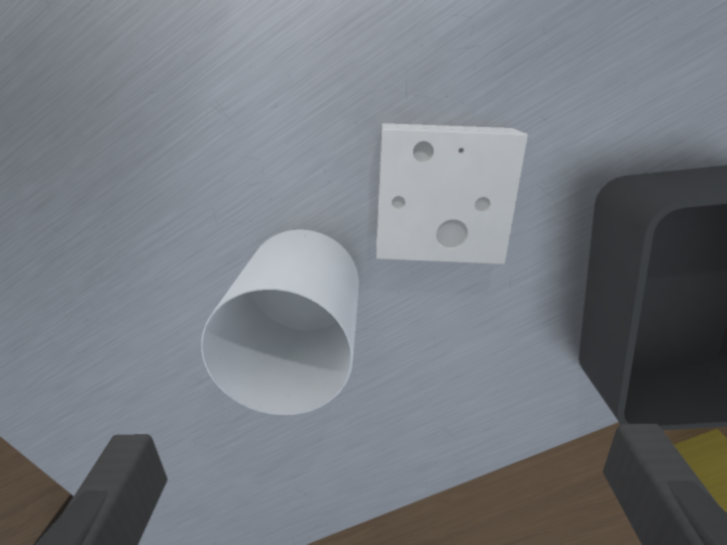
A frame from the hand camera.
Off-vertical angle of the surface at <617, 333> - 0°
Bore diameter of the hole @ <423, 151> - 1.8 centimeters
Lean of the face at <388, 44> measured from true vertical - 90°
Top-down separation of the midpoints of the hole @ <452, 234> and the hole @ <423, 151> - 7.9 centimeters
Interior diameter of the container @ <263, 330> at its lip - 11.9 centimeters
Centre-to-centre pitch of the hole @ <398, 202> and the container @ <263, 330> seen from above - 14.1 centimeters
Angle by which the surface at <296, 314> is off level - 0°
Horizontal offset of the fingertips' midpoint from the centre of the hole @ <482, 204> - 9.3 centimeters
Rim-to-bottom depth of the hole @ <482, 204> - 0.4 centimeters
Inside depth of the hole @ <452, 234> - 0.5 centimeters
